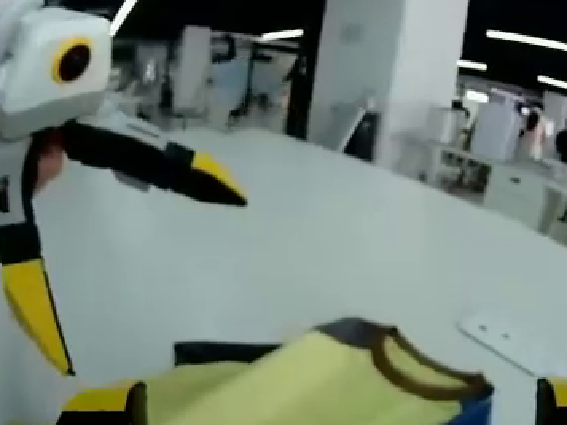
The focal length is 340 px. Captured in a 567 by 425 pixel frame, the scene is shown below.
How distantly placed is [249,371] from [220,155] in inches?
40.12

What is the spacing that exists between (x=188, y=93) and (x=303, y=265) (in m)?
7.63

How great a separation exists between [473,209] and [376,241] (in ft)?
1.54

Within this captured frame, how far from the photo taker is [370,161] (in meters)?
2.91

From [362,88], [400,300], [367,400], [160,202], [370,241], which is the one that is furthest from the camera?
[362,88]

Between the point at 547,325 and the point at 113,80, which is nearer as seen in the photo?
the point at 547,325

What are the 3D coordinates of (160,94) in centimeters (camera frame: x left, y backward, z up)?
(283.4, -695.4, 264.1)

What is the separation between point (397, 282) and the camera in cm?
48.9

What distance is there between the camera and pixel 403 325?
39.2cm

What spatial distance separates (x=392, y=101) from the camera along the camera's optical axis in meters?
2.69

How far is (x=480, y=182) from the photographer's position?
4.19 m

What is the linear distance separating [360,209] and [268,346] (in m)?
0.52

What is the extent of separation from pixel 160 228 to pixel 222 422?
0.43m

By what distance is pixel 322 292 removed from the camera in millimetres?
456

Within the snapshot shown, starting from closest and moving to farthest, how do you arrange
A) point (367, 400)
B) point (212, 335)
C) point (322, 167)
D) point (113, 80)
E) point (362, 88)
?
point (367, 400)
point (212, 335)
point (322, 167)
point (362, 88)
point (113, 80)

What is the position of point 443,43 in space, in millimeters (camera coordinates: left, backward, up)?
(-1482, -2751, 1702)

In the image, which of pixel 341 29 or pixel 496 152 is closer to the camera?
pixel 496 152

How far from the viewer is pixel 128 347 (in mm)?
322

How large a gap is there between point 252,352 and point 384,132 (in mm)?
2735

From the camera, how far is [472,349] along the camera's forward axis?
0.34 m

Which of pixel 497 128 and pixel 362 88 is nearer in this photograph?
pixel 497 128

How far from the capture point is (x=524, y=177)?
182.4cm

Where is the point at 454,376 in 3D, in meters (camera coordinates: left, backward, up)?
(-0.180, -0.299, -0.177)
